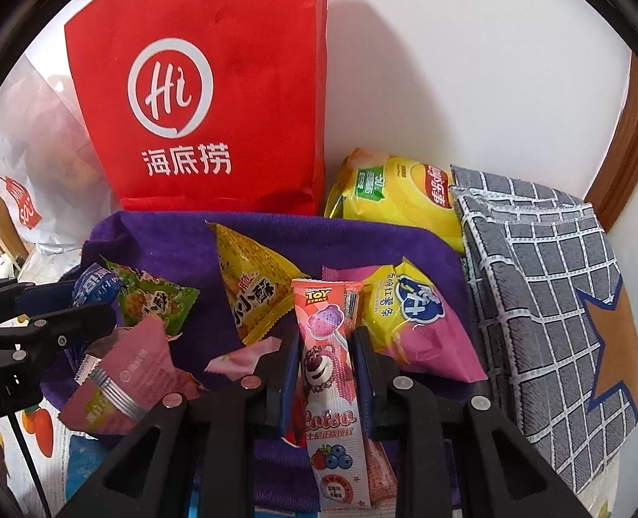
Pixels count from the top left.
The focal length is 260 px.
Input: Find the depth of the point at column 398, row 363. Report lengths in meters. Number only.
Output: 0.121
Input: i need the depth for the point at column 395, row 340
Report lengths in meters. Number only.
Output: 0.125
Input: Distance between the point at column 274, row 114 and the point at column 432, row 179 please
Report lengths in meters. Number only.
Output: 0.174
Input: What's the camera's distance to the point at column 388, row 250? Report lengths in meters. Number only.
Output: 0.209
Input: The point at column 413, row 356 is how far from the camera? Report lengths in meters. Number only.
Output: 0.120
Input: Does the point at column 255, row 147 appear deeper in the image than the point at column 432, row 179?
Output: no
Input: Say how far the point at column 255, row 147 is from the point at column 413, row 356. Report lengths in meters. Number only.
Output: 0.168
